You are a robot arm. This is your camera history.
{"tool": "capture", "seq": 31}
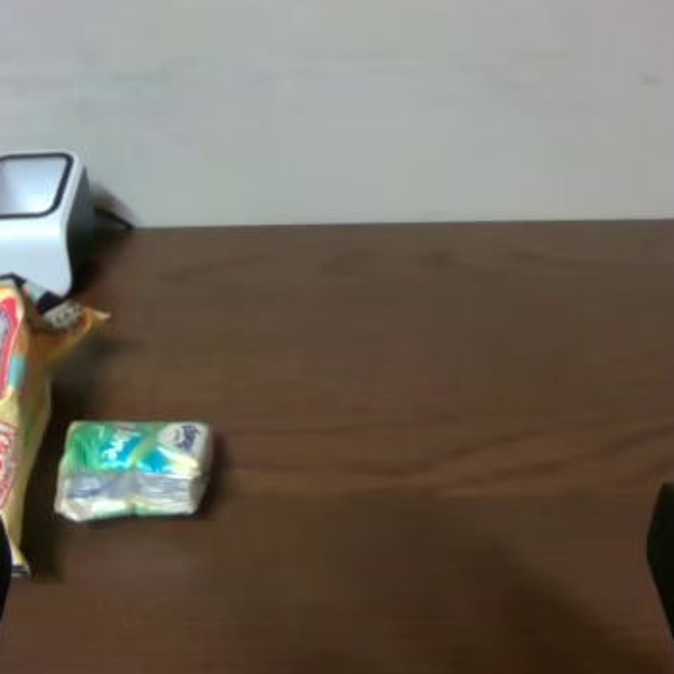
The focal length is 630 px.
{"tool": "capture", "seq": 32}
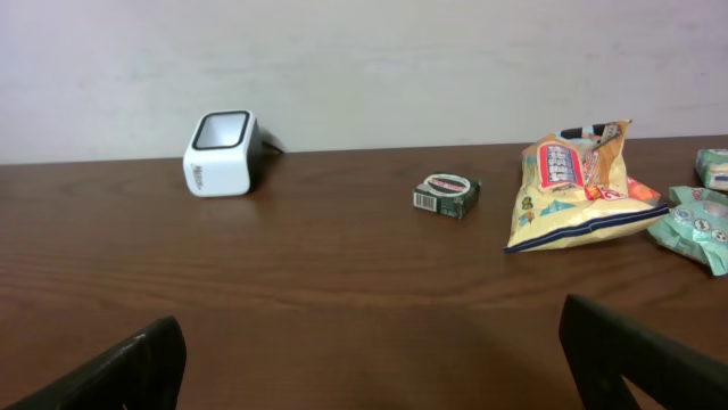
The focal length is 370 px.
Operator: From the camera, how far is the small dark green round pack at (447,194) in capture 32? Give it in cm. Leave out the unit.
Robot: 43.2
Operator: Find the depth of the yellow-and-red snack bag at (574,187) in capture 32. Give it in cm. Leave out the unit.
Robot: 37.3
